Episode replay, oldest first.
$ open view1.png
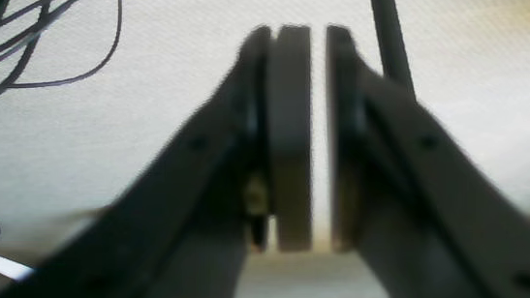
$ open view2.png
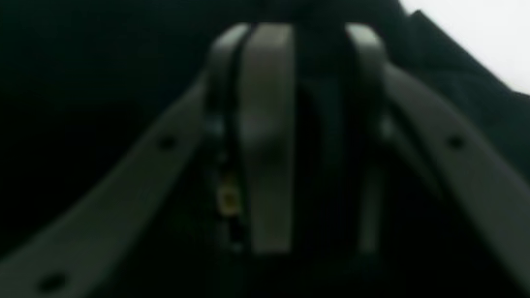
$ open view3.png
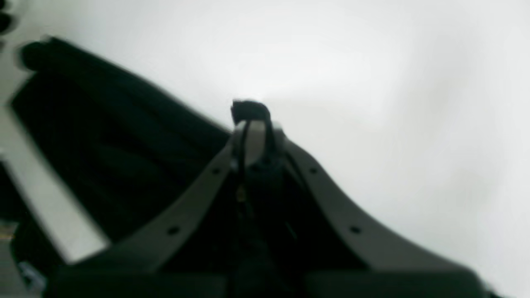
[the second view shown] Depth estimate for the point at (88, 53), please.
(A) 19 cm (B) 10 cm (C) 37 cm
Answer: A
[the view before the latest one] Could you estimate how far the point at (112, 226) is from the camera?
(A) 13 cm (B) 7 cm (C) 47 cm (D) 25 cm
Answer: B
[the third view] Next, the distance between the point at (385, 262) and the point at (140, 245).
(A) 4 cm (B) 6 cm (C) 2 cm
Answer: B
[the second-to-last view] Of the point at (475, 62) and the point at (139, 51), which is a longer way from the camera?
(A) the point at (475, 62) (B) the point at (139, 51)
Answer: A
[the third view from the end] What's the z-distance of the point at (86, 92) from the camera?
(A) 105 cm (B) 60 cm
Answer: A
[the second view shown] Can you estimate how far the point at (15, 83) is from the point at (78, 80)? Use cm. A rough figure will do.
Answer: 2 cm
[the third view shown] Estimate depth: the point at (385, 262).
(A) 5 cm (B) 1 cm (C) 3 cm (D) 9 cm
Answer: A
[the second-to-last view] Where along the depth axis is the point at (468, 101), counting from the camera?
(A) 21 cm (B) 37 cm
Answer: A
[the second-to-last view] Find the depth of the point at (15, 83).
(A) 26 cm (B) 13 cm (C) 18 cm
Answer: C
